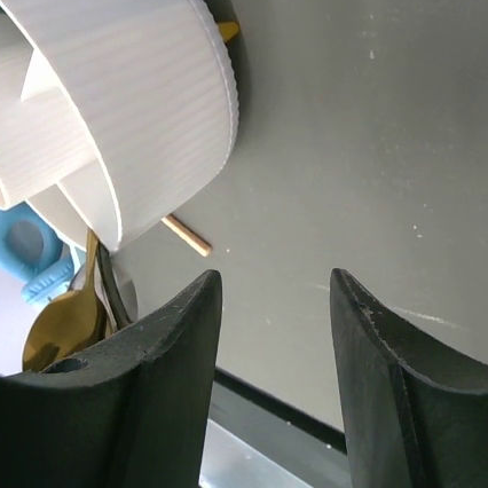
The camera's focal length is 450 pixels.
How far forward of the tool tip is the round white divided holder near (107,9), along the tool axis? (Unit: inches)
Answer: Around 3.4 in to go.
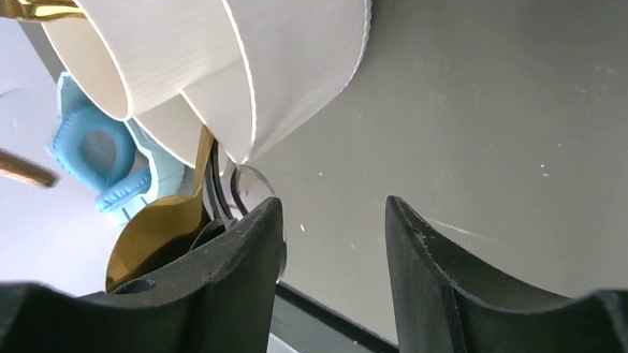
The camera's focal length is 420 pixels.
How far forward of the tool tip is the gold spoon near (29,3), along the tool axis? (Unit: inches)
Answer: Around 2.5 in to go.
